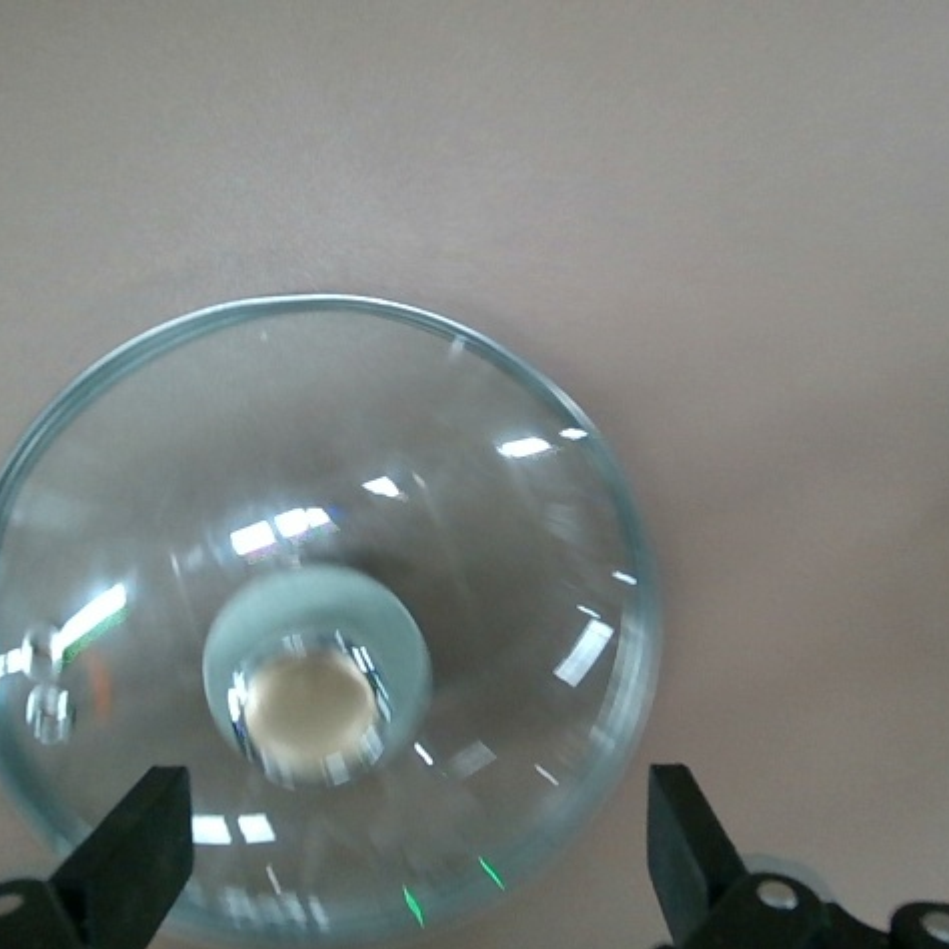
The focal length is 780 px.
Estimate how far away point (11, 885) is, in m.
0.11
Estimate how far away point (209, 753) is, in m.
0.27
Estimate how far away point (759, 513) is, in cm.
29.4
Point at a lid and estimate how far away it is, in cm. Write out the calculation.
Location: (485, 501)
Edge pixels: (32, 428), (589, 812)
Size in the image = √((589 - 32)² + (812 - 428)²) = 677 px
Actual size ≈ 24.2 cm
Depth = focal length × actual size / size in the image = 780 × 24.2 / 677 = 27.9 cm
